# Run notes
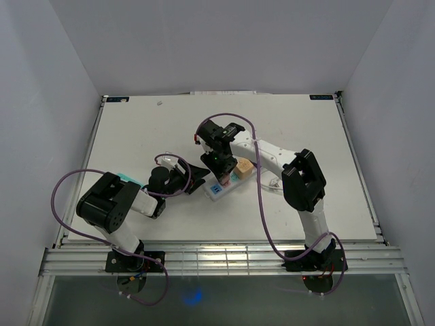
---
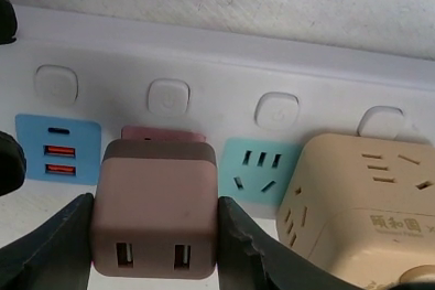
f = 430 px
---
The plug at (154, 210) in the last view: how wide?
3.8 cm.
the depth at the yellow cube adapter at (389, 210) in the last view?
14.1 cm.
